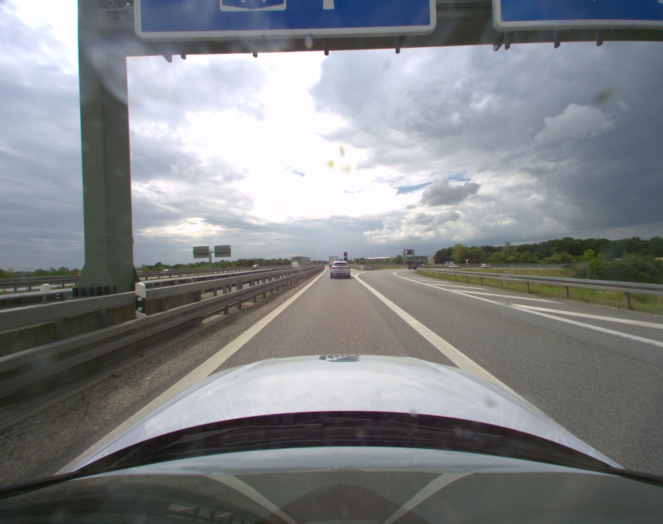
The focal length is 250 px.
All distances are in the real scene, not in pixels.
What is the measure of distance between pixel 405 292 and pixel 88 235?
1087cm

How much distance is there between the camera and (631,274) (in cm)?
6970

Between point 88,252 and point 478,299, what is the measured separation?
11.3 m

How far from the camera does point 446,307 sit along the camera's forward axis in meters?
7.93

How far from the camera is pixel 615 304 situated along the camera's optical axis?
27.1ft

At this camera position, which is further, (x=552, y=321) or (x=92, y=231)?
(x=552, y=321)

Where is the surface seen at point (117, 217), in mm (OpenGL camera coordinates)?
(-4066, 784, -4603)

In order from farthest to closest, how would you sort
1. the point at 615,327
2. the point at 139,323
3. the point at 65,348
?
the point at 615,327 → the point at 139,323 → the point at 65,348

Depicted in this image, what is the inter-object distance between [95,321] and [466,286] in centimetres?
1527

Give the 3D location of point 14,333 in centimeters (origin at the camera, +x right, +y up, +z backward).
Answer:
(-360, -81, -278)

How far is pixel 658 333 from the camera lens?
488cm

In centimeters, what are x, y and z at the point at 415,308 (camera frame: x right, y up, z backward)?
(250, -150, -781)

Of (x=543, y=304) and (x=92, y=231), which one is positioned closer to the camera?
(x=92, y=231)

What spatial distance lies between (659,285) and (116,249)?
12.8 meters

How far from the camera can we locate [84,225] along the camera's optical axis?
4.33 metres

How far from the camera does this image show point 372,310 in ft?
24.9

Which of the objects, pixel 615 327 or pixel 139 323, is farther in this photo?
pixel 615 327

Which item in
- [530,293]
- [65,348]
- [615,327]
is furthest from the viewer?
[530,293]

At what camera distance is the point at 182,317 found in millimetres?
4881

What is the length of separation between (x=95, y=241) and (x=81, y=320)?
1.70 metres

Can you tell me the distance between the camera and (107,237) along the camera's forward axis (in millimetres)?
3833

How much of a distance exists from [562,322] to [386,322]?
4061 mm

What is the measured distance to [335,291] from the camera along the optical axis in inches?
514
